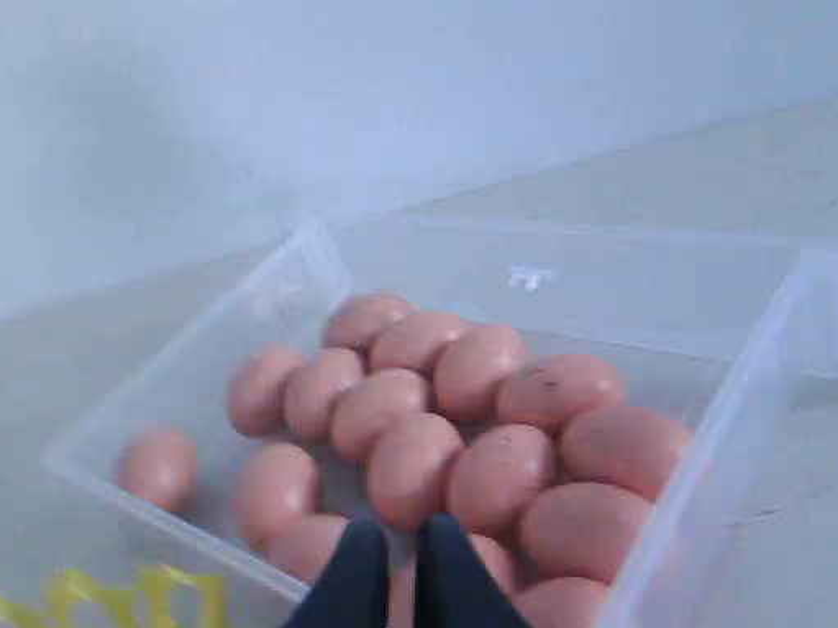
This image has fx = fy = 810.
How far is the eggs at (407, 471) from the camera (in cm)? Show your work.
Real size ≈ 5.4 cm
Opposite edges: (389, 521), (430, 414)
Size in the image = √((430 - 389)² + (521 - 414)²) = 115 px
Depth = focal length × real size / size in the image = 810 × 5.4 / 115 = 38.0 cm
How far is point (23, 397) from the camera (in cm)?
64.3
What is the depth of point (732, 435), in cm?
30.4
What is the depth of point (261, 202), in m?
0.708
